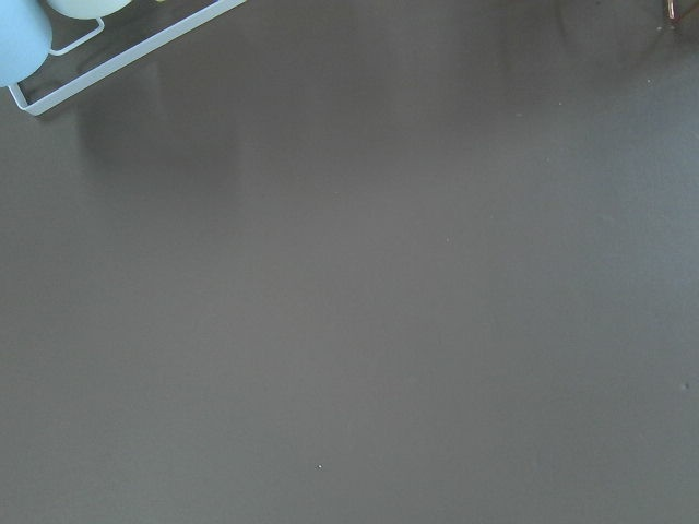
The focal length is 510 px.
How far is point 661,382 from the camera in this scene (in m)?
0.373

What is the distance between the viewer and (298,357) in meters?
0.381

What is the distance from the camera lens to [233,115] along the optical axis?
1.264ft

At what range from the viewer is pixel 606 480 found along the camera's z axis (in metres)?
0.373

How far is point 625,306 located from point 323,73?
284 millimetres

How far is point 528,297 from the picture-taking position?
37.8 centimetres

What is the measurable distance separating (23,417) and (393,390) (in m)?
0.282

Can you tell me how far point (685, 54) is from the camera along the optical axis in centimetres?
37.8

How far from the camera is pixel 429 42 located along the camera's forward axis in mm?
383

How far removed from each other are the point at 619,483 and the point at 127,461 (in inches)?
14.45

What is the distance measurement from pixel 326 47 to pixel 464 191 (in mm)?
151

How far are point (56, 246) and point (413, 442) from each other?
30.8cm

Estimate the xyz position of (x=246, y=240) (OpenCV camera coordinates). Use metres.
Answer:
(-0.078, -0.018, 0.383)

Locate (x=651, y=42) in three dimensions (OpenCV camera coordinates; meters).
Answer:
(0.226, -0.167, 0.379)

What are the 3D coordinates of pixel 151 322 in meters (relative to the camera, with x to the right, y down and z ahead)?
(-0.150, 0.043, 0.384)

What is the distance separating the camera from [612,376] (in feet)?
1.228

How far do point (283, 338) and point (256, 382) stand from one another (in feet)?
0.127

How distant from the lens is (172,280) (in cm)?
38.4
